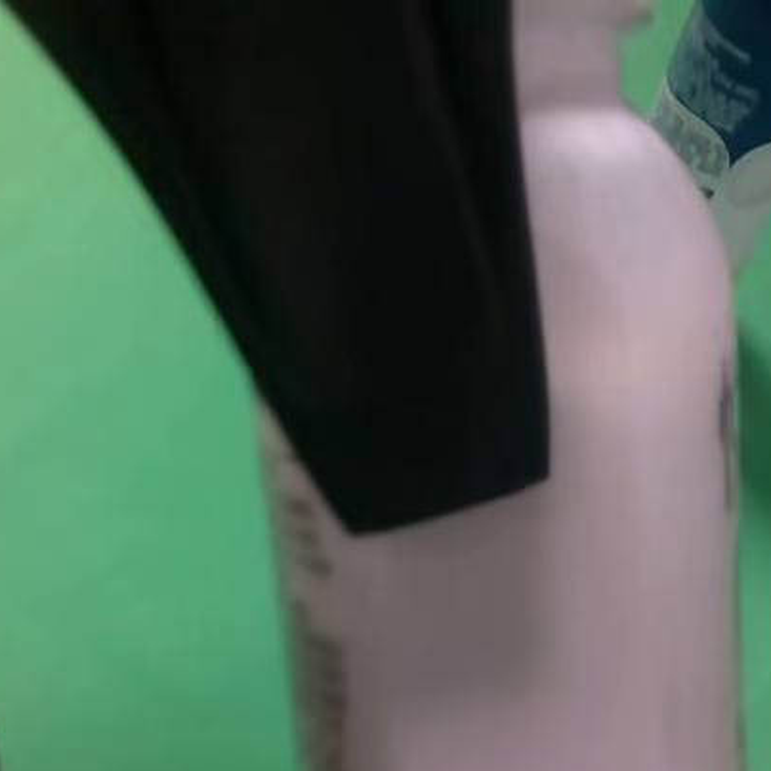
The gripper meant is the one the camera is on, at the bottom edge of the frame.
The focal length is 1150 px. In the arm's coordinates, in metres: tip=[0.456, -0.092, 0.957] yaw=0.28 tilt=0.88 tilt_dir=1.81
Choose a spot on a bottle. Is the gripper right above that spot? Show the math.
Bottle: at (756, 65)
Where the gripper would land: below the picture
Gap right in the picture ~ 0.092 m
Gap up in the picture ~ 0.195 m
Picture right, in the arm's axes = (cos(yaw), sin(yaw)) = (cos(0.28), sin(0.28)) = (0.961, 0.276)
Picture up, in the arm's axes = (-sin(yaw), cos(yaw)) = (-0.276, 0.961)
Move = gap right * picture right + gap up * picture up = 0.092 * (0.961, 0.276) + 0.195 * (-0.276, 0.961) = (0.035, 0.213) m
New position = tip + move = (0.456, -0.092) + (0.035, 0.213) = (0.491, 0.121) m
Distance to move = sqrt(0.035**2 + 0.213**2) = 0.216 m
Lined up (within 0.02 m)? 0.216 >= 0.02, so no
